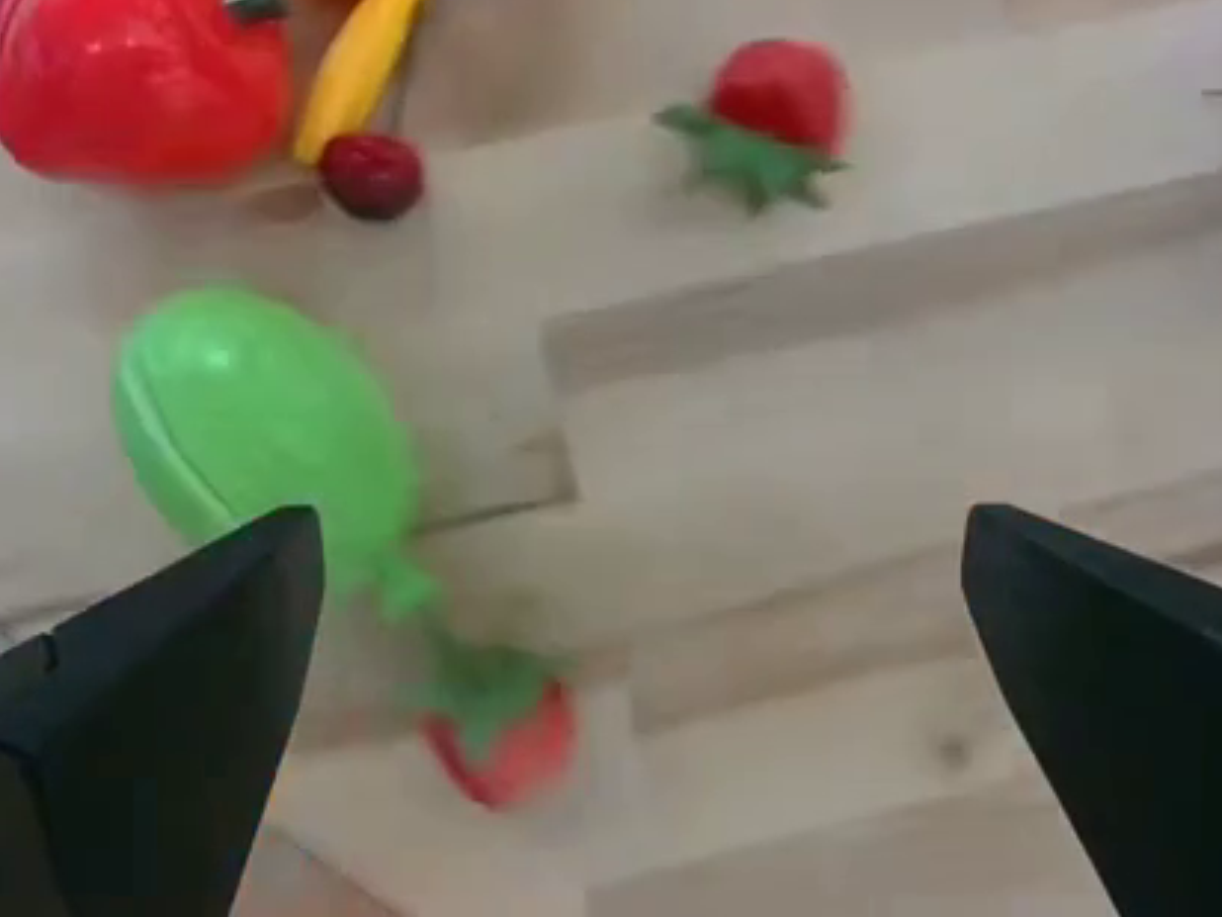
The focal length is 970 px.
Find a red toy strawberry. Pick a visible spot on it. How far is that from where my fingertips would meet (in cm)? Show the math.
Where the fingertips would meet: at (673, 541), depth ≈ 10.9 cm
Red toy strawberry: at (766, 132), depth ≈ 21.3 cm
Forward = object depth − fingertip depth = 21.3 − 10.9 = 10.4 cm
Right of the fingertips ≈ 3.1 cm
Down from the fingertips ≈ -7.2 cm
Total distance = √(forward² + right² + down²) = √(10.4² + 3.1² + (-7.2)²) = 13.0 cm
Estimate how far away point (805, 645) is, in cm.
23.0
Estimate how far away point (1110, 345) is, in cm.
23.7
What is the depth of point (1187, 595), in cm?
8.2
